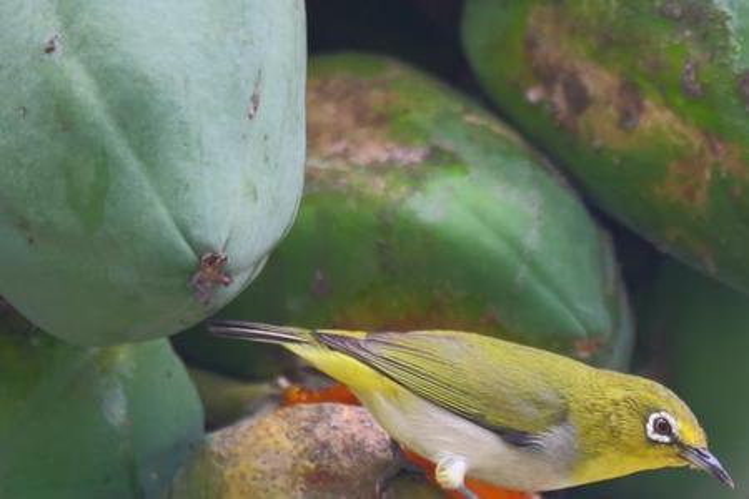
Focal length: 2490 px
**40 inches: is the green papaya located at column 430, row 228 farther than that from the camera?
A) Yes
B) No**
B) No

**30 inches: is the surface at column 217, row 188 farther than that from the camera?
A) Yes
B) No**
B) No

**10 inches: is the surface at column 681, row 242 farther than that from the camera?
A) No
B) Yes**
B) Yes

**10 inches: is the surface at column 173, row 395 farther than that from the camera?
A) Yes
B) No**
A) Yes

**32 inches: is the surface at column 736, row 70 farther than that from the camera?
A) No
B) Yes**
A) No

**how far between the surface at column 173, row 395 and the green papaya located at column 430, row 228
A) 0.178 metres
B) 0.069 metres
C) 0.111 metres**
B) 0.069 metres

